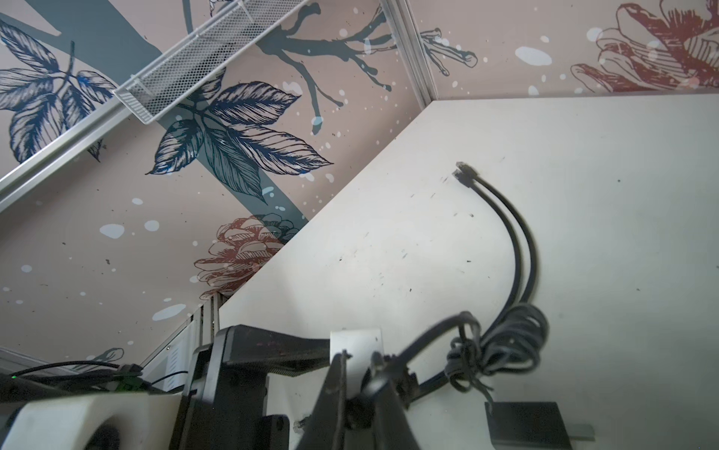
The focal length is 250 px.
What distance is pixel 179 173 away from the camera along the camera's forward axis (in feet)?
1.66

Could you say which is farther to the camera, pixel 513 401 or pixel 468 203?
pixel 468 203

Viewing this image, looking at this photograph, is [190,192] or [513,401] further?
[190,192]

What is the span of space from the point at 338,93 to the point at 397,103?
0.570 feet

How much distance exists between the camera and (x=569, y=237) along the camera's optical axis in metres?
0.27

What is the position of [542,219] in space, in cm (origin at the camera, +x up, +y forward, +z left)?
(0.1, 30.3, -22.1)

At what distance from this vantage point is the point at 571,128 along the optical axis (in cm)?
36.6

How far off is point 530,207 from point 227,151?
553 mm

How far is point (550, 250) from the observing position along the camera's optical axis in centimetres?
27.7

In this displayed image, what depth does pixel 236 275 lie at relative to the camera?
624 millimetres

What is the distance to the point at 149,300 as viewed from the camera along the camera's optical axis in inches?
21.74

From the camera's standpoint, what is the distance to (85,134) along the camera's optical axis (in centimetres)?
40.3

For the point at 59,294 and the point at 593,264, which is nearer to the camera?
the point at 593,264

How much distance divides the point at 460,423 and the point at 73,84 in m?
0.69

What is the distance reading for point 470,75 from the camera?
0.57 metres

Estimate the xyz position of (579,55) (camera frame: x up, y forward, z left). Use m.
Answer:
(0.248, 0.403, -0.354)

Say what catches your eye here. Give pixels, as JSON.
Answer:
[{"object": "black cable", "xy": [501, 343]}]

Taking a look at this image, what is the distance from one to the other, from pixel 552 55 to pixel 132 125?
745 millimetres
